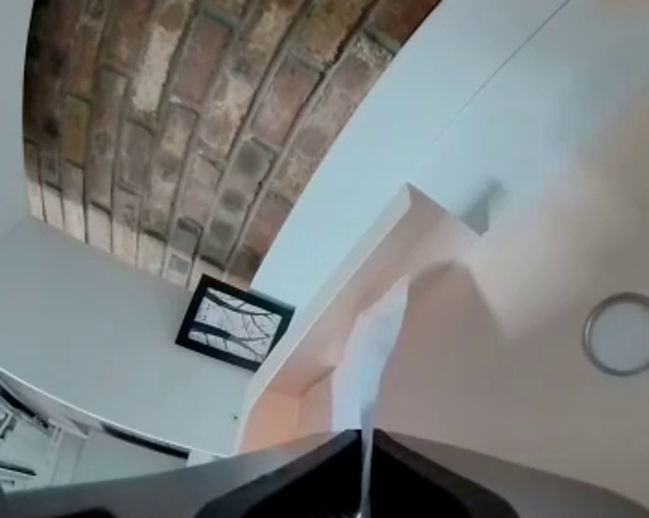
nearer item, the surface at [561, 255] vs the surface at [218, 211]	surface at [561, 255]
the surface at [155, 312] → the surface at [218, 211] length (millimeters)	190
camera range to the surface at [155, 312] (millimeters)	412
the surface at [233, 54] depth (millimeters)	305
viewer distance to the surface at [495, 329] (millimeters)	110
